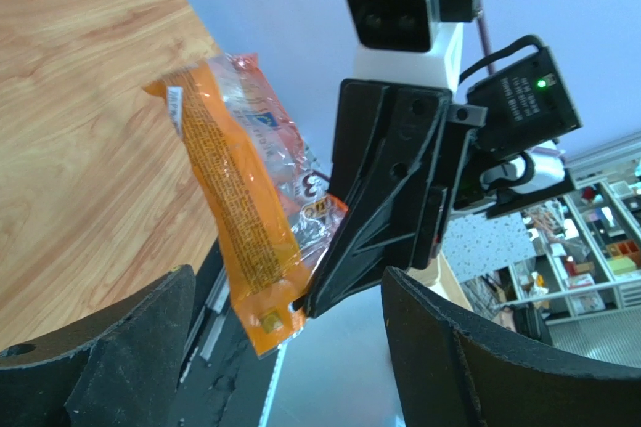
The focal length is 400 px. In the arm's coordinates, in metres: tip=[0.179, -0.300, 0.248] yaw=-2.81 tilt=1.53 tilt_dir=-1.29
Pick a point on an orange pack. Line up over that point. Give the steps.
Orange pack: pixel (277, 211)
Going straight down, the gripper lands at: (10, 378)
Gap right in the image ~ 0.008 m
Gap up in the image ~ 0.041 m
Image right, in the arm's axes = (cos(yaw), sin(yaw)) = (cos(-2.81), sin(-2.81)) = (-0.946, -0.326)
Image up, in the arm's axes = (-sin(yaw), cos(yaw)) = (0.326, -0.946)
Move = gap right * image right + gap up * image up = 0.008 * (-0.946, -0.326) + 0.041 * (0.326, -0.946) = (0.006, -0.041) m
Goal = tip + move = (0.179, -0.300) + (0.006, -0.041) = (0.185, -0.341) m
Length of the move = sqrt(0.006**2 + (-0.041)**2) = 0.041 m
Lined up before moving (within 0.02 m)? 0.041 >= 0.02, so no
